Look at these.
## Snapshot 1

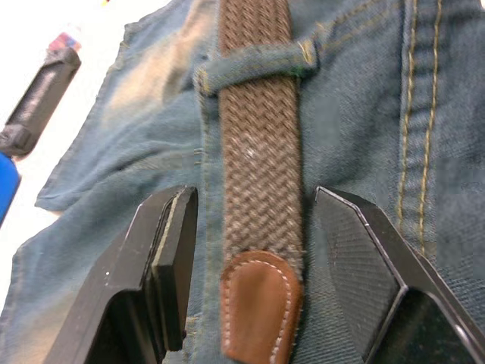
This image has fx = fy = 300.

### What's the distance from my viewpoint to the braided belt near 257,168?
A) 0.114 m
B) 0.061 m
A

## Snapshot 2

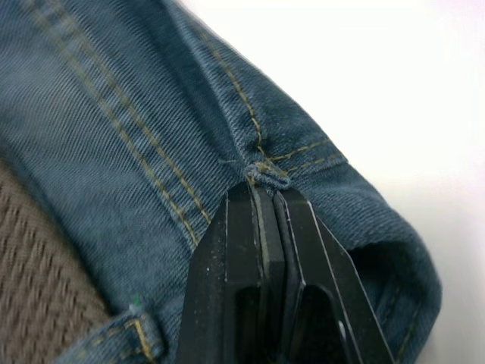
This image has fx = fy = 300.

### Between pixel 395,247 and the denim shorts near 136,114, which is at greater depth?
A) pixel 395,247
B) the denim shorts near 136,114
B

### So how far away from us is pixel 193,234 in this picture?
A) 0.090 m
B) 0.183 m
A

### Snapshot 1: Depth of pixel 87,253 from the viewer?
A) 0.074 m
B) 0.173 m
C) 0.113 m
B

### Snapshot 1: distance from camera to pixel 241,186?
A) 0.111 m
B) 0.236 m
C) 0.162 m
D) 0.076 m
A

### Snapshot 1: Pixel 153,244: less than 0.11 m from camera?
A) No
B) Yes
B

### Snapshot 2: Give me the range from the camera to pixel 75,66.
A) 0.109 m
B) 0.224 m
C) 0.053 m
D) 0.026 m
A

